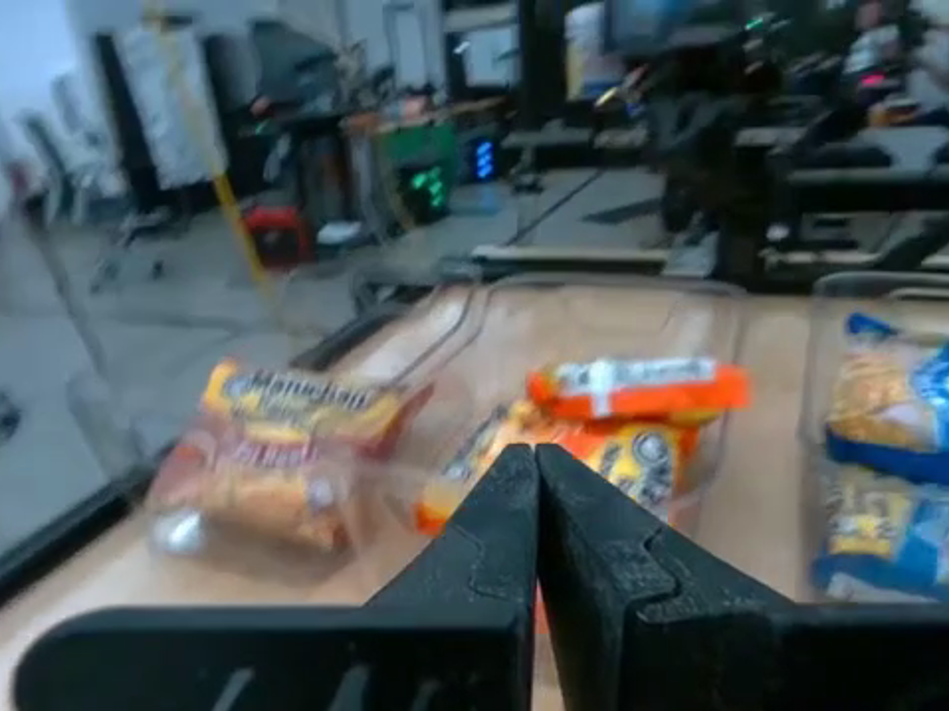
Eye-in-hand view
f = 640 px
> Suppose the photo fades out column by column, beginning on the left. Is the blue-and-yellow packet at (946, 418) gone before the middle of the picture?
No
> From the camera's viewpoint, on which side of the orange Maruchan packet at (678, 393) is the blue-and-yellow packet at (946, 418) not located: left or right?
Left
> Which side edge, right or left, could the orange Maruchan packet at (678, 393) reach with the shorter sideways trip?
Right
